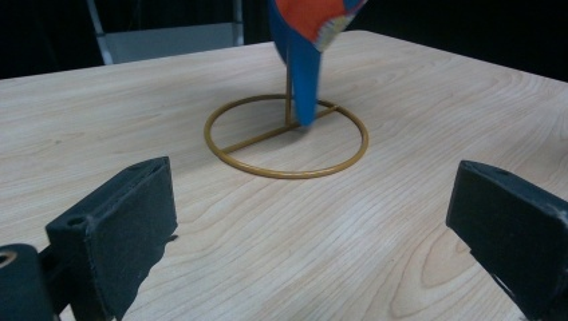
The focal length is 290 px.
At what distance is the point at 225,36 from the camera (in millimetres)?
1785

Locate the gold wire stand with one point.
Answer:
[287,137]

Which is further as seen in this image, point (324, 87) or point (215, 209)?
point (324, 87)

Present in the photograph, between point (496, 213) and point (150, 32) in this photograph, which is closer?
point (496, 213)

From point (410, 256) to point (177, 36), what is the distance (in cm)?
177.4

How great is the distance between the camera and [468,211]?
83mm

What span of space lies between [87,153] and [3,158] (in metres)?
0.062

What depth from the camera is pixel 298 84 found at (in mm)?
243

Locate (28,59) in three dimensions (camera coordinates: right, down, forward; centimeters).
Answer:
(-114.2, -45.4, 129.2)

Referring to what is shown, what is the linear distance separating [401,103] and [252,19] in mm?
2185

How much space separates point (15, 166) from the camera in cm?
22.7

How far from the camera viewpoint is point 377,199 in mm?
214

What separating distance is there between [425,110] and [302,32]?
8.03 inches

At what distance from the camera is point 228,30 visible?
1.772 metres

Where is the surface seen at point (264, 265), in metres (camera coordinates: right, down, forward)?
(-0.011, 0.059, 0.165)

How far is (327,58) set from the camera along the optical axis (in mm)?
510

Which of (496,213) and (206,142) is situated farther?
(206,142)

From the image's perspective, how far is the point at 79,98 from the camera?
33.3 cm
